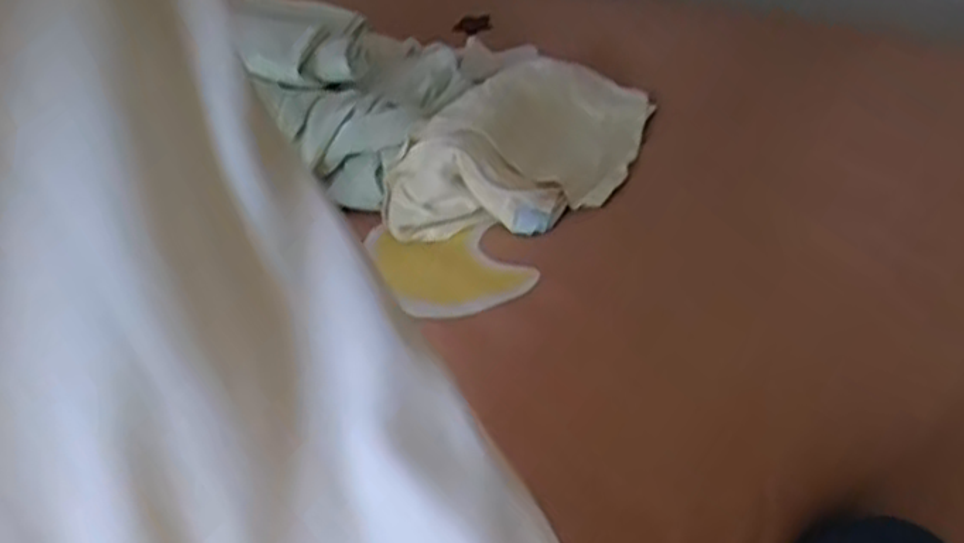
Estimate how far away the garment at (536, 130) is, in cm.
75.9
